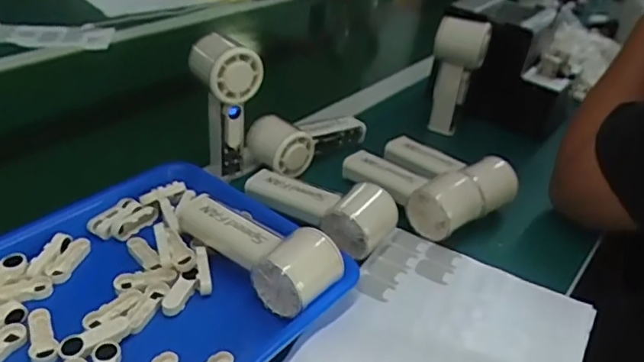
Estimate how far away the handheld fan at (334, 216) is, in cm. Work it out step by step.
Opposite edges: (263, 169), (382, 240)
Physical size ≈ 13.7 cm
Size in pixels = √((382 - 263)² + (240 - 169)²) = 139 px
Focal length ≈ 560 px
Distance from the camera = focal length × physical size / size in pixels = 560 × 13.7 / 139 = 55.2 cm
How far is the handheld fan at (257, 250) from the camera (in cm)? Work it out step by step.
Opposite edges: (198, 194), (313, 300)
Physical size ≈ 13.7 cm
Size in pixels = √((313 - 198)² + (300 - 194)²) = 156 px
Distance from the camera = focal length × physical size / size in pixels = 560 × 13.7 / 156 = 49.2 cm
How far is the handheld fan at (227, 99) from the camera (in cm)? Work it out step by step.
Opposite edges: (211, 33), (239, 171)
Physical size ≈ 15.0 cm
Size in pixels = √((239 - 211)² + (171 - 33)²) = 141 px
Distance from the camera = focal length × physical size / size in pixels = 560 × 15.0 / 141 = 59.6 cm
